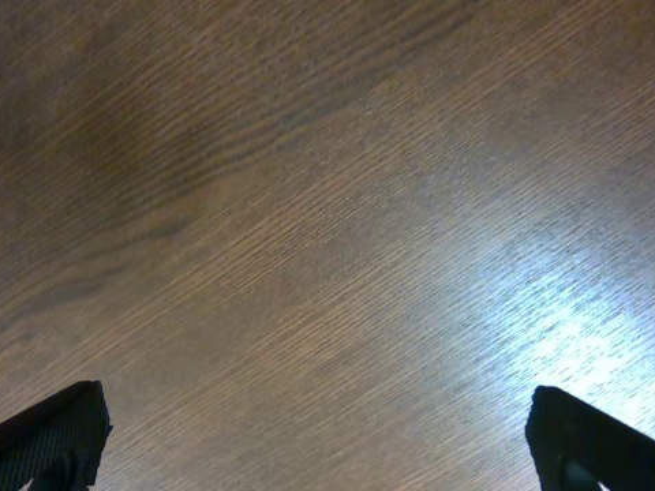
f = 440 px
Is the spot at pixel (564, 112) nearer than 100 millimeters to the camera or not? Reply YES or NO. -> NO
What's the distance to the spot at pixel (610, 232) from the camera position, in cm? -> 23 centimeters
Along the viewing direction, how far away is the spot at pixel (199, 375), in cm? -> 23 centimeters
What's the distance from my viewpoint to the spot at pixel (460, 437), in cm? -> 24 centimeters
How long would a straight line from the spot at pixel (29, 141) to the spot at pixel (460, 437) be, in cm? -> 26 centimeters
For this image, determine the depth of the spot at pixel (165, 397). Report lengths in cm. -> 23 centimeters
